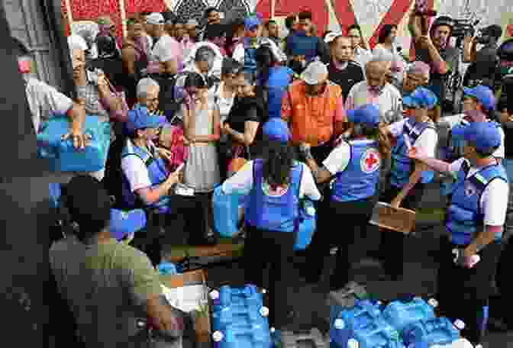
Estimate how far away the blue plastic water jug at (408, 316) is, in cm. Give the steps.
Edge pixels: (385, 320), (429, 304)
Actual size ≈ 27.2 cm
Apparent size = √((429 - 385)² + (320 - 304)²) = 47 px
Focal length ≈ 430 px
Distance from the camera = focal length · actual size / apparent size = 430 · 27.2 / 47 = 248.9 cm
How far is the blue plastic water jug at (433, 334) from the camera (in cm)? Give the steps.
Edge pixels: (402, 341), (458, 329)
Actual size ≈ 31.6 cm
Apparent size = √((458 - 402)² + (341 - 329)²) = 57 px
Distance from the camera = focal length · actual size / apparent size = 430 · 31.6 / 57 = 238.4 cm
